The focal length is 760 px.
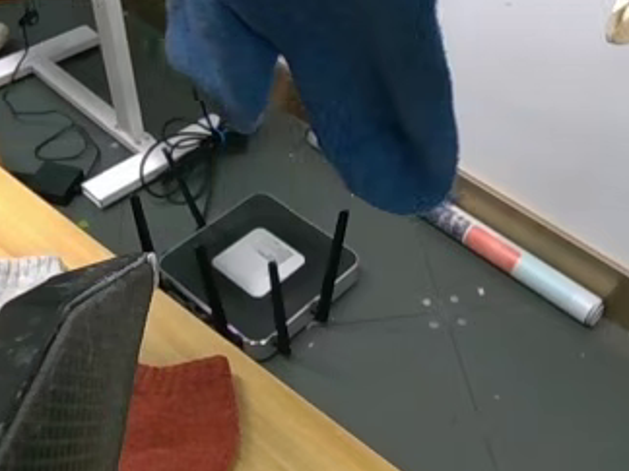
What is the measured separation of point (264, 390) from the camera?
0.313 metres

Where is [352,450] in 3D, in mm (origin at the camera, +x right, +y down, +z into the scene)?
(15, 83, 298)

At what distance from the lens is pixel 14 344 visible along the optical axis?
0.243 feet

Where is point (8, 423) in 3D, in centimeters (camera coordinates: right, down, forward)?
(-2.6, 1.6, 6.5)

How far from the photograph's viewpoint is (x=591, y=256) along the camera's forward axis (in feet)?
4.037

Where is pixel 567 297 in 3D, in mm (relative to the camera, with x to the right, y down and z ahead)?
(418, 102, 1238)

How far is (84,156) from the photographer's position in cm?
146.2

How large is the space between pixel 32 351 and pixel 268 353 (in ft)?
3.483

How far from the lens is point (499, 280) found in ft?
4.263

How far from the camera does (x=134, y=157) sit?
4.691 ft

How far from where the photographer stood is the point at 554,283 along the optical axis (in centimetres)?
125.2

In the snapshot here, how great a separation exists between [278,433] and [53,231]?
0.522ft

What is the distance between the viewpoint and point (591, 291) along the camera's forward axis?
1.265 metres

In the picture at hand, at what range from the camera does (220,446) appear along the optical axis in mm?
285
